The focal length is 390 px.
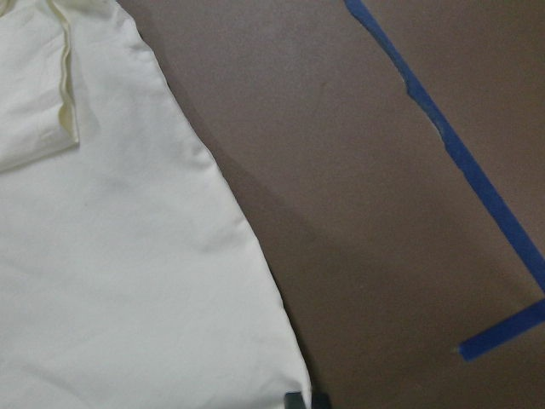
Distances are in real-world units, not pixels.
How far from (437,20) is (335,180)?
116 millimetres

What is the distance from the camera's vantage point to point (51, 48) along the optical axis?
28.1 cm

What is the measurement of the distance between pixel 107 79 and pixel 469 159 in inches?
9.44

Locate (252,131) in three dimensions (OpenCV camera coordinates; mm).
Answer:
(-13, -46, 251)

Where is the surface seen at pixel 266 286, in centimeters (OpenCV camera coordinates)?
(-0.4, 4.8, 22.4)

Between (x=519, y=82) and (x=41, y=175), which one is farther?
(x=41, y=175)

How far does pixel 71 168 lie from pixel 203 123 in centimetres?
9.7

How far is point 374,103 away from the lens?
239 mm

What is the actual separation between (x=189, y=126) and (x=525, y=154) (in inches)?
7.86

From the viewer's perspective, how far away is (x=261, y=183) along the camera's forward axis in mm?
245

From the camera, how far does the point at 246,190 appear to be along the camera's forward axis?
0.806ft

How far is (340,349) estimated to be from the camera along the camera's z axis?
0.22m

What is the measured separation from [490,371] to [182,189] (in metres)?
0.20

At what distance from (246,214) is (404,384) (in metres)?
0.13

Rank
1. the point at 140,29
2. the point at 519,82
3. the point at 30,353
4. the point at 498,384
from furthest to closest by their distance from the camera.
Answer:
the point at 140,29
the point at 30,353
the point at 519,82
the point at 498,384

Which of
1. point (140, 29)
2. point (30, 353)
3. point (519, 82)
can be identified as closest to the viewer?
point (519, 82)

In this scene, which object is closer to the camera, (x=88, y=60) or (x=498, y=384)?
(x=498, y=384)

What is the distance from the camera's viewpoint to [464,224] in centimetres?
22.0

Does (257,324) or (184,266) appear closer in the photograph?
(257,324)

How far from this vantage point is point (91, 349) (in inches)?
9.67

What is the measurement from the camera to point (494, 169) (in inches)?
8.70

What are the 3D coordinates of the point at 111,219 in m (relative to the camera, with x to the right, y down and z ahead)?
(-0.106, 0.011, 0.258)

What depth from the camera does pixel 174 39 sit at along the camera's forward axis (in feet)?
0.89
